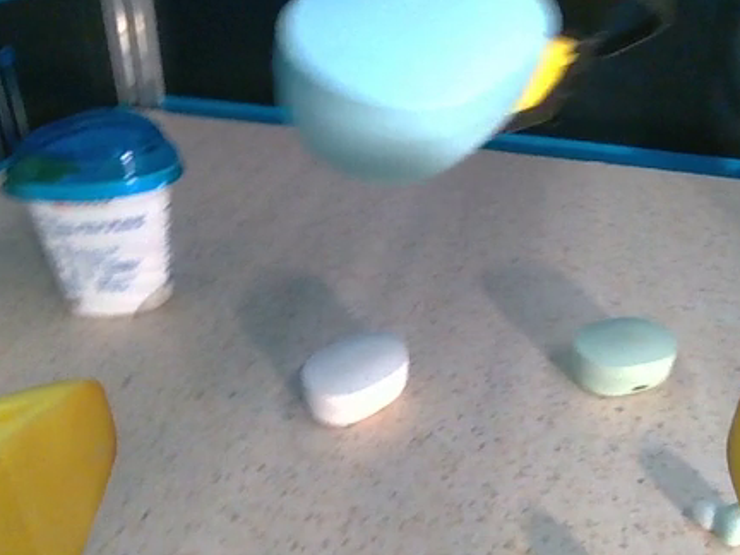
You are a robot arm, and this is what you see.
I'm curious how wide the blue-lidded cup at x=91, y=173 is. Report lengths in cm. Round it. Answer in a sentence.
The blue-lidded cup at x=91, y=173 has a width of 9 centimetres.
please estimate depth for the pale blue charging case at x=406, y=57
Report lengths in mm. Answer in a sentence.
From where the picture was taken, the pale blue charging case at x=406, y=57 is about 114 millimetres away.
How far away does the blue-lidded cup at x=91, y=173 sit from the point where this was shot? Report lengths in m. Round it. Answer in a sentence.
Seen from the camera, the blue-lidded cup at x=91, y=173 lies at a depth of 0.37 metres.
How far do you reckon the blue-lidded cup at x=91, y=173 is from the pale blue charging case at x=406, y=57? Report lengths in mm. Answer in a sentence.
distance from the blue-lidded cup at x=91, y=173 to the pale blue charging case at x=406, y=57 is roughly 316 millimetres
